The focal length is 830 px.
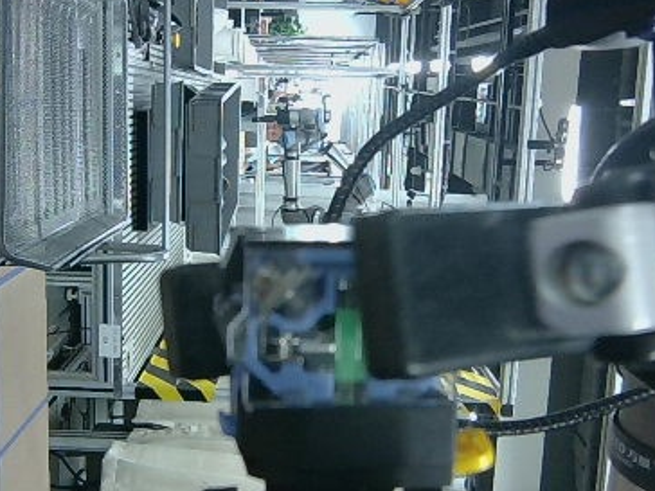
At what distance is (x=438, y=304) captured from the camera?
114mm

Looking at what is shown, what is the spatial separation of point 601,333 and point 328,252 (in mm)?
39

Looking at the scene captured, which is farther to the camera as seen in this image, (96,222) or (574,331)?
(96,222)

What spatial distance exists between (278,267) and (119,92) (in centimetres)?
85.8

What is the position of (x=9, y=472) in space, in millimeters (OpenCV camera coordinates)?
(-453, 324, 1160)

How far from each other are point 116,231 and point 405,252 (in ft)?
2.639

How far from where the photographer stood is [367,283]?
116mm

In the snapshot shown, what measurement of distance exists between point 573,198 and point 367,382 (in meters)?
0.050

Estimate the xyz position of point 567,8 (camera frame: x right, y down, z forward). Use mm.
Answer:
(62, -62, 223)

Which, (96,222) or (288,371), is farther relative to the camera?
(96,222)

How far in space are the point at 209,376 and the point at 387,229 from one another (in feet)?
0.155

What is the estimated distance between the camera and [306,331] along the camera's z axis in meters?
0.121

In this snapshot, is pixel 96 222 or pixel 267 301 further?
pixel 96 222

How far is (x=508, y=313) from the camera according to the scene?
116mm

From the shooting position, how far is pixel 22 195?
27.35 inches

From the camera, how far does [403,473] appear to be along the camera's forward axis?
0.122 m

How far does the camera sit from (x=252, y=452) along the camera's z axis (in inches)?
4.83

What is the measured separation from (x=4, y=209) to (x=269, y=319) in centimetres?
58.9

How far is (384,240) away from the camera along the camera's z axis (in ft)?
0.377

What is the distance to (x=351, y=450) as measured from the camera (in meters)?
0.121

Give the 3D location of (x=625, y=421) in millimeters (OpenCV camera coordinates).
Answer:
(156, 93, 456)
